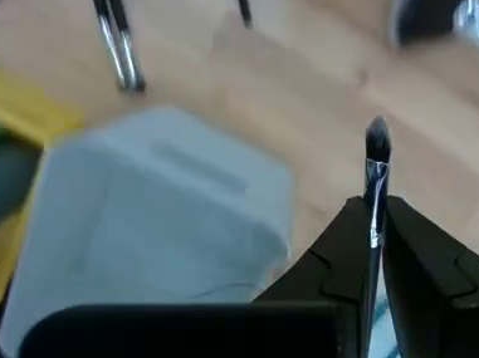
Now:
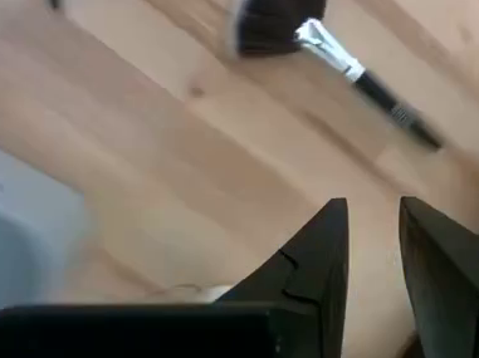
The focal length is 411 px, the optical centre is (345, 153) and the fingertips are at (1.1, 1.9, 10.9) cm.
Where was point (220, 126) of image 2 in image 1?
[385, 106]
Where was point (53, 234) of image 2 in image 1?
[275, 209]
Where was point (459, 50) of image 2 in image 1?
out of view
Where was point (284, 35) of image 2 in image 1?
[441, 17]
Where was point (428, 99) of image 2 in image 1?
out of view
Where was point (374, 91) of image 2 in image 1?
out of view
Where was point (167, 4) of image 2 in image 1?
[335, 4]
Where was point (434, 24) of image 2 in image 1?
out of view
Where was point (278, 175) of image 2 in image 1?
[437, 144]
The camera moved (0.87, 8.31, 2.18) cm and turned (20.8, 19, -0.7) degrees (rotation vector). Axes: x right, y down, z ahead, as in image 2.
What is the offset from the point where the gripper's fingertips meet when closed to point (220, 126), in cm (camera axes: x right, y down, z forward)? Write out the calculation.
Match in image 1: (385, 106)
Lens distortion: small
Corrected for the turn = (385, 106) rotated by (-20.8, -19, 0.7) degrees = (244, 259)
Disparity in y = 259 − 126 = 133 px
Pixels from centre = 259 − 153 = 106 px
Depth = (focal length × move down − pixels from centre × move ahead) ÷ disparity = (411 × 8.31 − 106 × 2.18) ÷ 133 = (3415.41 − 231.08) ÷ 133 = 3184.33 ÷ 133 = 23.9 cm
Right of the camera = (x − centre x) × depth ÷ focal length = (220 − 345) × 23.9 ÷ 411 = -7.3 cm
Down from the camera = (y − centre y) × depth ÷ focal length = (126 − 153) × 23.9 ÷ 411 = -1.6 cm
Offset = (right, down, depth) − fingertips = (-7.3, -1.6, 23.9) − (1.1, 1.9, 10.9) = (-8.4, -3.5, 13.0) cm
Between the fingers? no
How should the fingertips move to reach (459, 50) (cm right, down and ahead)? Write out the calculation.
Match in image 1: out of view, so can't triangulate
Depth ≈ 27.9 cm
Right of the camera = (x − centre x) × depth ÷ focal length = (459 − 345) × 27.9 ÷ 411 = 7.7 cm
Down from the camera = (y − centre y) × depth ÷ focal length = (50 − 153) × 27.9 ÷ 411 = -7.0 cm
Offset = (right, down, depth) − fingertips = (7.7, -7.0, 27.9) − (1.1, 1.9, 10.9) = (6.6, -8.9, 17.0) cm
Between the fingers? no
